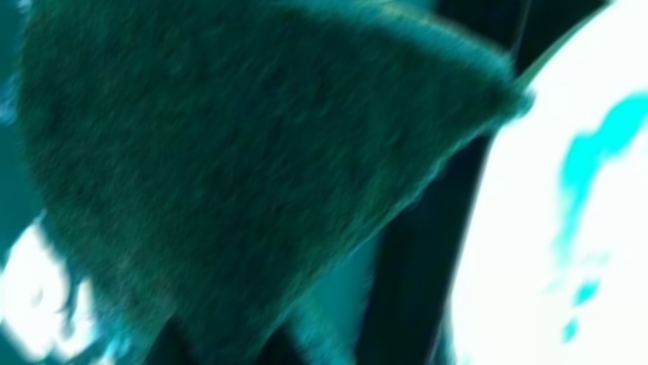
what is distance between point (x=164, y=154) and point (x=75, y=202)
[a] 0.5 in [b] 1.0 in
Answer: b
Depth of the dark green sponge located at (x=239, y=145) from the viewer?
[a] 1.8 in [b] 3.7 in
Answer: b
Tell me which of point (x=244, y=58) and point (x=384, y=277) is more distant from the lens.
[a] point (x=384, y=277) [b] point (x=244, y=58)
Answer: a
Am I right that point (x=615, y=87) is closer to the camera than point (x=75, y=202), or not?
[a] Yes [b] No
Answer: b
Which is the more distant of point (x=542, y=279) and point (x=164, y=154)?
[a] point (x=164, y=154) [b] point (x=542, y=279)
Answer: b
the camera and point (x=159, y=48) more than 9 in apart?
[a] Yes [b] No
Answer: b
